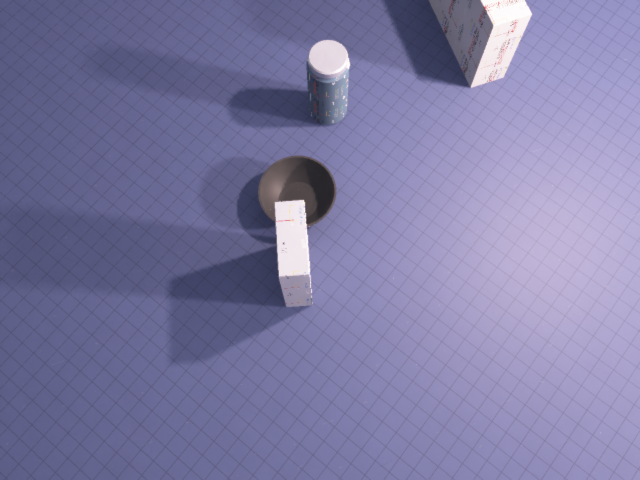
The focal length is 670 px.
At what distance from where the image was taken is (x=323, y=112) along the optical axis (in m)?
1.05

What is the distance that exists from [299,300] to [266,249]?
11.0 cm

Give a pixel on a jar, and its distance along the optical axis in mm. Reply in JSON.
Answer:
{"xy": [327, 81], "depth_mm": 971}

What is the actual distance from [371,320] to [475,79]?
43.0cm

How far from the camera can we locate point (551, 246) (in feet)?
3.37

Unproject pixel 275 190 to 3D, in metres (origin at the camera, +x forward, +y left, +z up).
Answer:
(1.050, 0.069, 0.077)

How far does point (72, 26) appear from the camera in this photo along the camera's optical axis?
116.3cm

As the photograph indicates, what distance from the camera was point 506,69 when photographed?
109.7 centimetres

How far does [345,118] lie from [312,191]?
141 mm

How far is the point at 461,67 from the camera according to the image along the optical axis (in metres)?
1.12

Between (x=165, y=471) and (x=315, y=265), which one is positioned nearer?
(x=165, y=471)

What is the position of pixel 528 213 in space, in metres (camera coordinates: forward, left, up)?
(1.044, -0.324, 0.041)

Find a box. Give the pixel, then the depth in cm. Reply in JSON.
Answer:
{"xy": [293, 253], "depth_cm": 84.8}

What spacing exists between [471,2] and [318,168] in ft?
1.10

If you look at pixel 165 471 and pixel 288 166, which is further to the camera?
pixel 288 166

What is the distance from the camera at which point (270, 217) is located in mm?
1001

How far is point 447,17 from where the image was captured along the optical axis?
43.84 inches

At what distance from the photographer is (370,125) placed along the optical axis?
109.6cm
